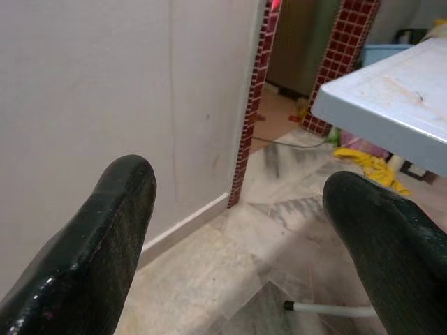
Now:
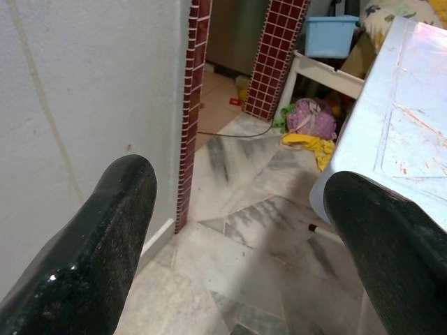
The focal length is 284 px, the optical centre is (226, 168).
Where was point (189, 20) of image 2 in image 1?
[258, 34]
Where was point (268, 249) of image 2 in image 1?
[305, 234]
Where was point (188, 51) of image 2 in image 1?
[255, 55]
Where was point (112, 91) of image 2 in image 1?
[204, 72]
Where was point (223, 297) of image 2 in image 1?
[260, 260]
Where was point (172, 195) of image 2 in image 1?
[230, 171]
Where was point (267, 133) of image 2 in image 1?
[320, 146]
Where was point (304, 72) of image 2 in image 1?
hidden
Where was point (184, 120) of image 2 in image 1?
[247, 107]
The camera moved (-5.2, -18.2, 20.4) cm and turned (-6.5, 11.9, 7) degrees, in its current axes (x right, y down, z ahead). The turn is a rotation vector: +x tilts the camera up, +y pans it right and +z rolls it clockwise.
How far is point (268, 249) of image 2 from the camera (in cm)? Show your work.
Same point in image 1: (305, 234)
Lens distortion: small
Without the rotation = (305, 234) rotated by (6.5, -11.9, -7) degrees = (248, 193)
Shift in y = 193 - 249 = -56 px
Pixels from centre = 193 - 168 = 25 px
Depth = (focal length * move down - pixels from centre * move ahead) / shift = (284 * (-18.2) - 25 * 20.4) / (-56) = (-5168.8 - 510) / (-56) = -5678.8 / (-56) = 101.4 cm
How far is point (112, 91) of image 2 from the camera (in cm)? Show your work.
Same point in image 1: (204, 72)
Lens distortion: small
Without the rotation = (204, 72) rotated by (6.5, -11.9, -7) degrees = (125, 37)
Shift in y = 37 - 91 = -54 px
Pixels from centre = 37 - 168 = -131 px
Depth = (focal length * move down - pixels from centre * move ahead) / shift = (284 * (-18.2) - (-131) * 20.4) / (-54) = (-5168.8 - (-2672.4)) / (-54) = -2496.4 / (-54) = 46.2 cm
